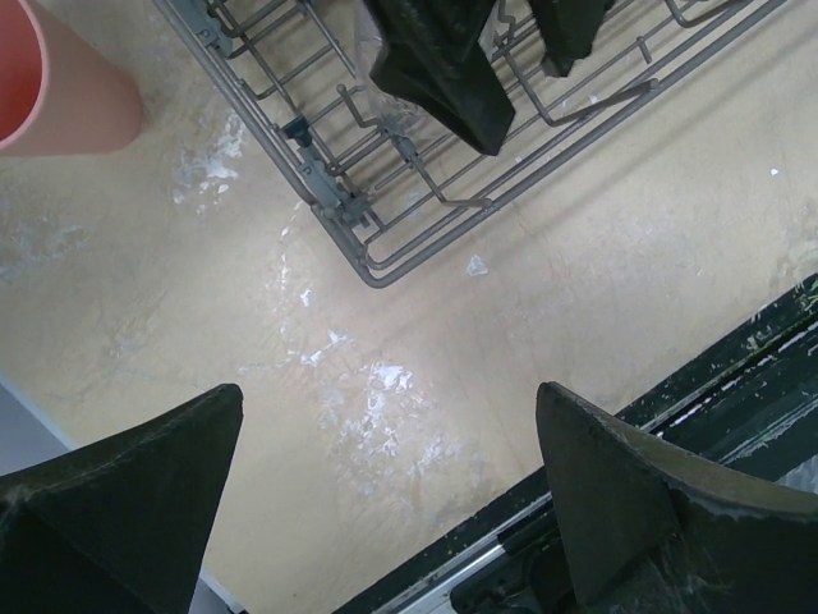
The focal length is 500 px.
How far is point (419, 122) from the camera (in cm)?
32.3
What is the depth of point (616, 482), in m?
0.092
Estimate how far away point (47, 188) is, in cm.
34.7
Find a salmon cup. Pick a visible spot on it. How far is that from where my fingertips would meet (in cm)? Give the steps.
Where the fingertips would meet: at (387, 395), depth ≈ 14.8 cm
Salmon cup: at (64, 77), depth ≈ 23.6 cm
Forward = object depth - fingertip depth = 23.6 - 14.8 = 8.8 cm
Right of the fingertips ≈ -16.0 cm
Down from the fingertips ≈ -13.7 cm
Distance = √(forward² + right² + down²) = √(8.8² + (-16.0)² + (-13.7)²) = 22.8 cm
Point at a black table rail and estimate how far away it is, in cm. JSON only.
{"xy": [716, 383], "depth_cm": 43.3}
